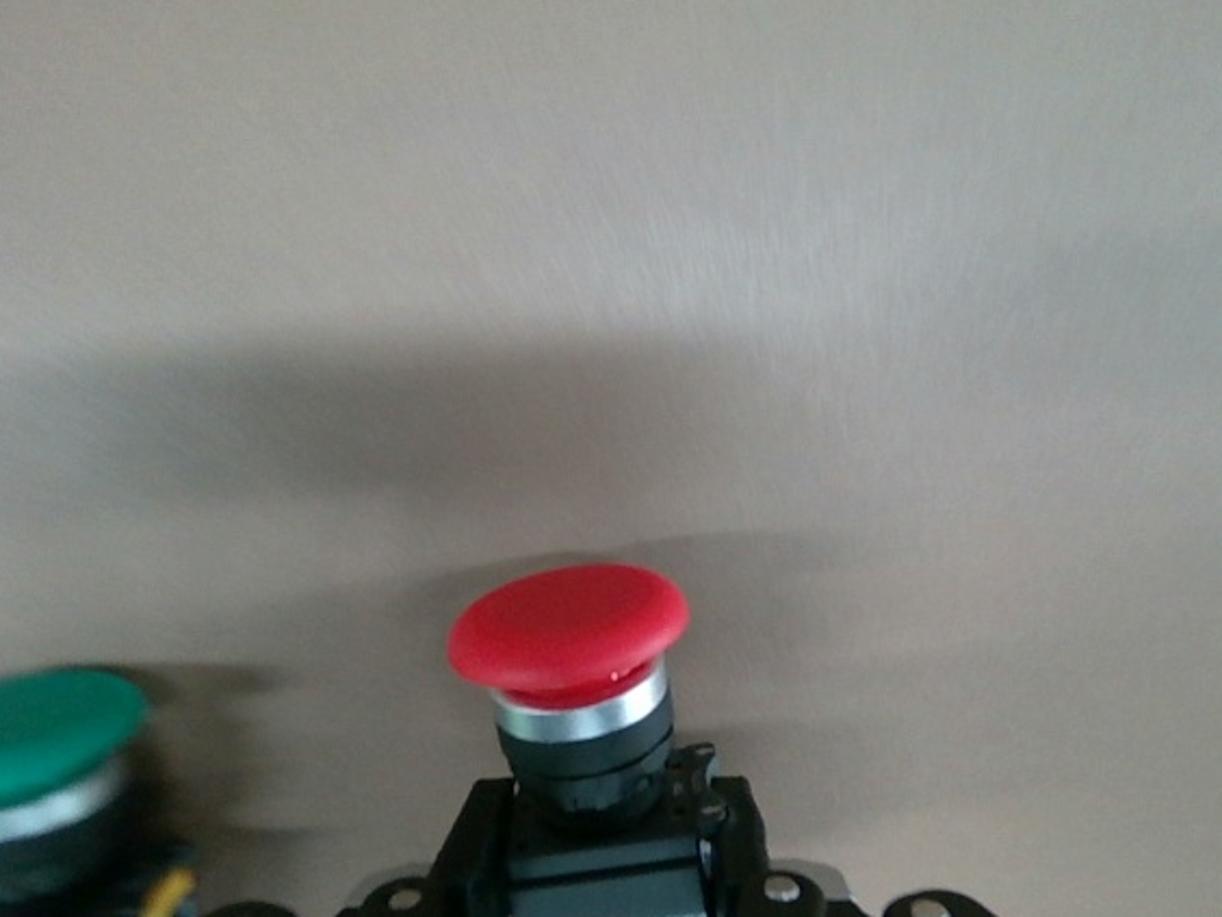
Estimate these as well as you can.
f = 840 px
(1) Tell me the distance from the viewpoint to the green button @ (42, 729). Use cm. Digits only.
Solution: 15
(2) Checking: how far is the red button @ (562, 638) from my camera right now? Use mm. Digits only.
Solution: 136
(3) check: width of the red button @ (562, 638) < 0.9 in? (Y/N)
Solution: N.
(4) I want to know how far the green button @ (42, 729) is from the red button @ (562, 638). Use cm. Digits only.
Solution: 10
